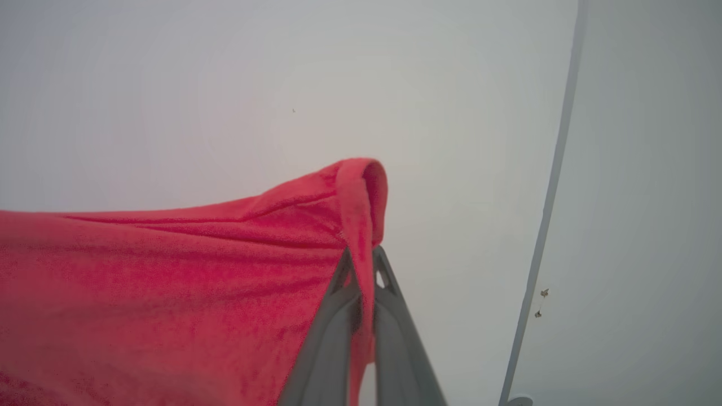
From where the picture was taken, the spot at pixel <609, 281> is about 13.7 in away.
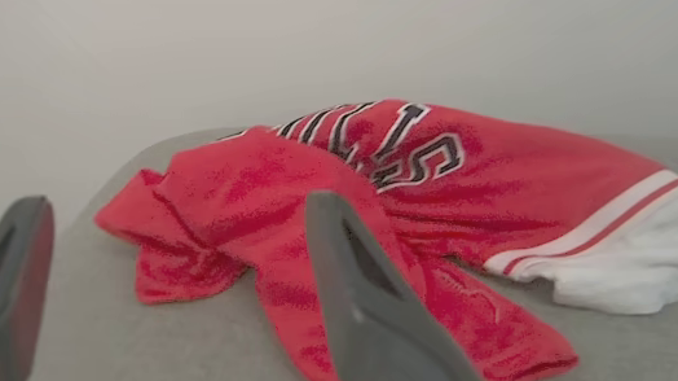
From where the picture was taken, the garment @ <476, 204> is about 14.8 in away.
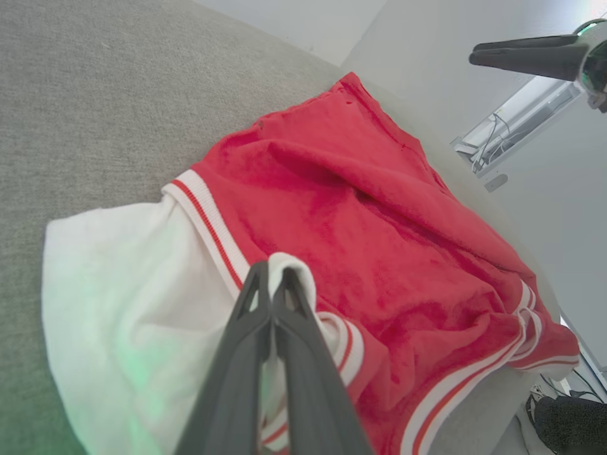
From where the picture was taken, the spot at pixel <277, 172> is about 7.2 in away.
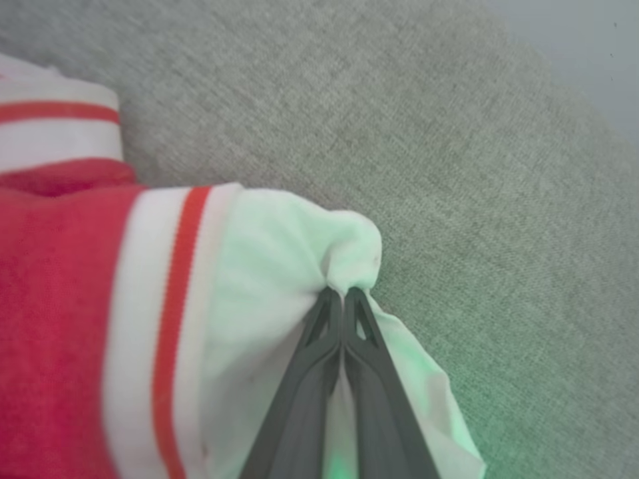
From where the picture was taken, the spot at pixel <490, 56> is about 4.8 in away.
